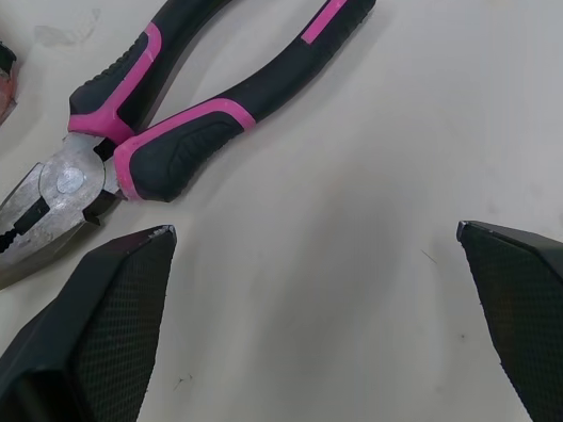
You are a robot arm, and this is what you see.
Operator: In three-dimensional space, how far apart are the pliers at (170, 122) and the point at (364, 161)?
(a) 11 centimeters
(b) 6 centimeters
Robot: b
Operator: Checking: how far is the pliers at (170, 122) from my camera right now?
(a) 27 centimeters
(b) 12 centimeters
Robot: b
Operator: I need to know if the point at (189, 210) is closer than 6.9 centimeters to the camera.
(a) No
(b) Yes
Robot: a
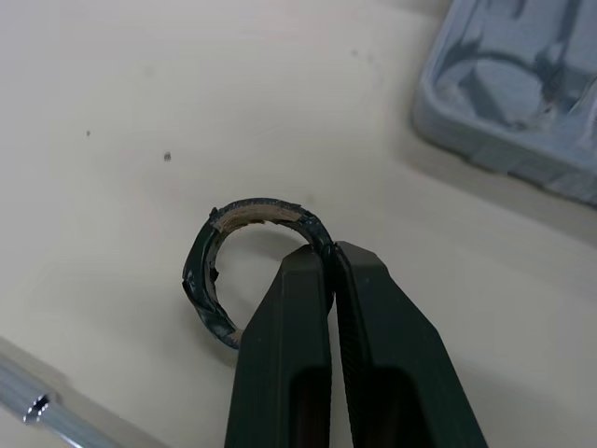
Operator: In three-dimensional space, how far apart are the point at (281, 280) and the tape roll at (261, 211)?
(a) 4 centimeters
(b) 3 centimeters
Robot: b
Operator: Checking: how far is the tape roll at (261, 211) from my camera right now?
(a) 14 centimeters
(b) 10 centimeters
Robot: b
Operator: I need to know if the point at (341, 56) is closer than 40 centimeters to the camera.
(a) Yes
(b) No
Robot: a
